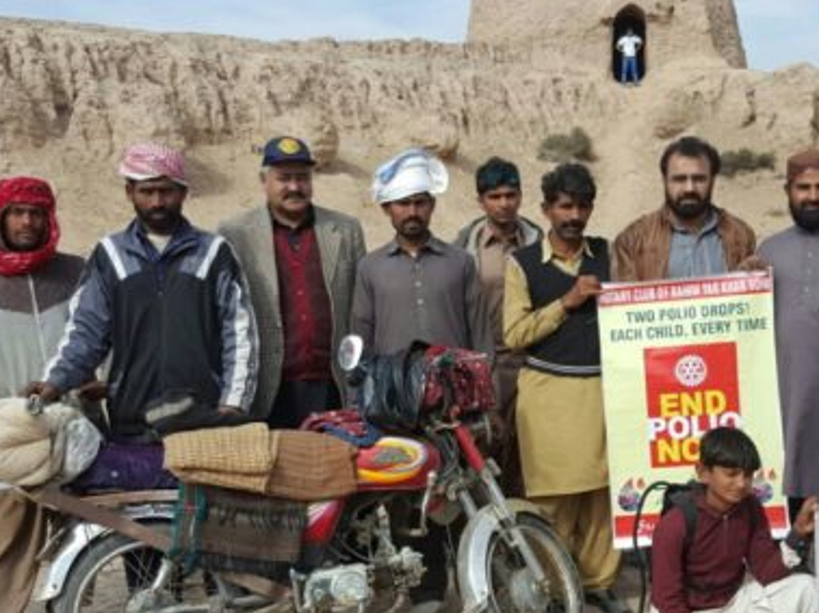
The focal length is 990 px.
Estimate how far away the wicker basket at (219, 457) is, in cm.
346.7
